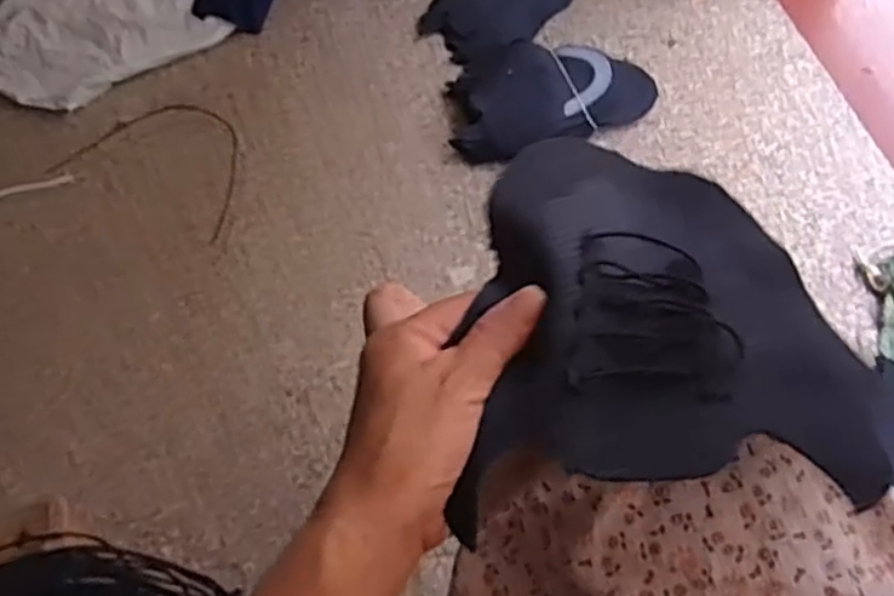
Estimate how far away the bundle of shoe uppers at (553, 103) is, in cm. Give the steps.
Edge pixels: (451, 139), (654, 80)
Physical span ≈ 32.6 cm
Span in pixels = √((654 − 451)² + (139 − 80)²) = 211 px
Focal length ≈ 800 px
Distance from the camera = focal length × physical span / span in pixels = 800 × 32.6 / 211 = 123.6 cm
